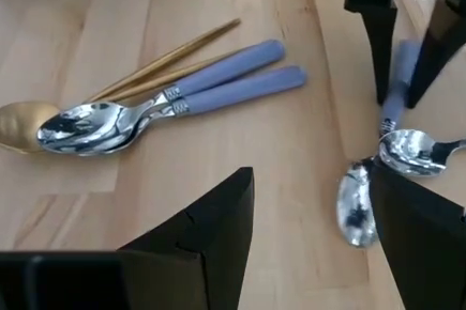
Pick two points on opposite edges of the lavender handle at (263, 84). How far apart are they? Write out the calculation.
Physical span ≈ 8.3 cm
Endpoints: (188, 105), (304, 73)
Span in the image = √((304 − 188)² + (105 − 73)²) = 120 px
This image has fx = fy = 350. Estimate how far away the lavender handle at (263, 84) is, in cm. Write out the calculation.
Depth = focal length × physical span ÷ span in the image = 350 × 8.3 ÷ 120 = 24.2 cm
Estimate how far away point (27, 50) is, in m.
0.249
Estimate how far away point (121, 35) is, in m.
0.262
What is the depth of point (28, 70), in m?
0.240
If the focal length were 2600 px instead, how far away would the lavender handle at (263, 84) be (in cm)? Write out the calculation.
Depth = focal length × physical span ÷ span in the image = 2600 × 8.3 ÷ 120 = 179.8 cm
